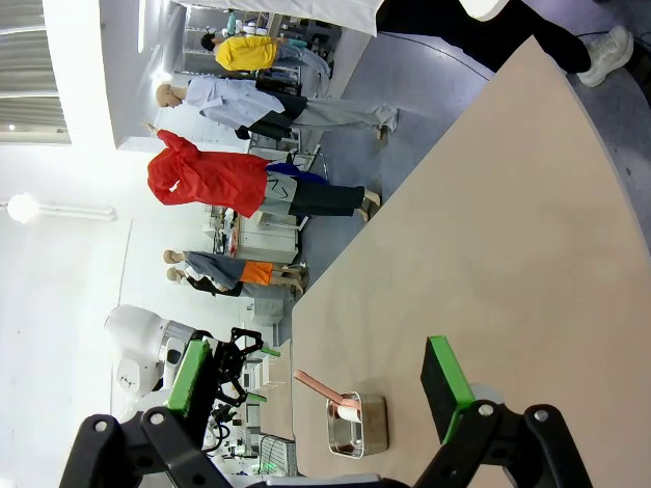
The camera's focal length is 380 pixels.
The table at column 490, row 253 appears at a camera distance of 0.449 metres.
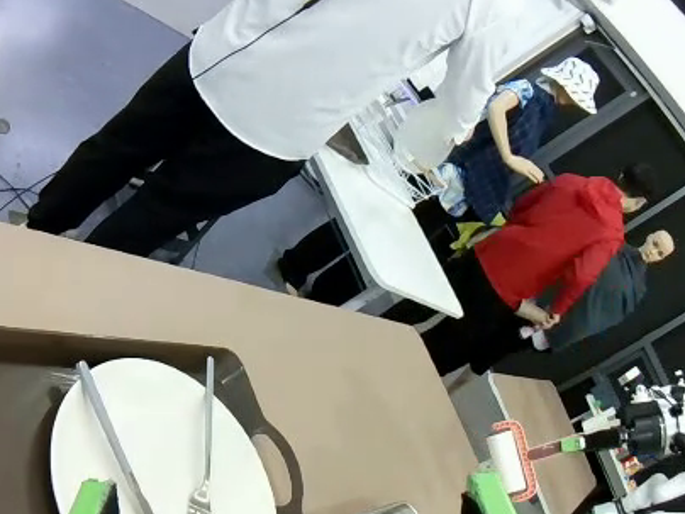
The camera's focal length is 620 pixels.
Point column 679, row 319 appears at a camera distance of 4.042 metres.
